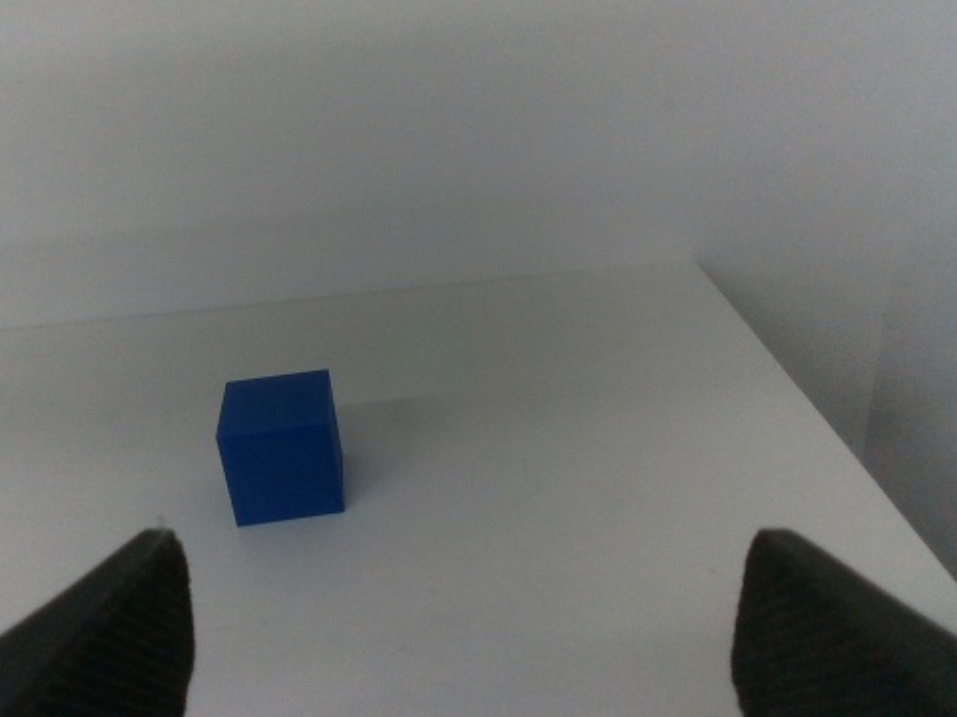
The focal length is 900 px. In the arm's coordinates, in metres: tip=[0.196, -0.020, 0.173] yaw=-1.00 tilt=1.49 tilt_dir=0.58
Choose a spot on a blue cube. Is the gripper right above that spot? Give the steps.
Blue cube: at (280, 449)
Where the gripper would land: below the image
Offset right in the image ≈ -0.078 m
Offset up in the image ≈ 0.247 m
Image right, in the arm's axes = (cos(yaw), sin(yaw)) = (cos(-1.00), sin(-1.00)) = (0.540, -0.841)
Image up, in the arm's axes = (-sin(yaw), cos(yaw)) = (0.841, 0.540)
Move = offset right * image right + offset up * image up = -0.078 * (0.540, -0.841) + 0.247 * (0.841, 0.540) = (0.166, 0.199) m
Target = tip + move = (0.196, -0.020) + (0.166, 0.199) = (0.362, 0.179) m
Length of the move = sqrt(0.166^2 + 0.199^2) = 0.259 m
Lined up (within 0.02 m)? 0.259 >= 0.02, so no
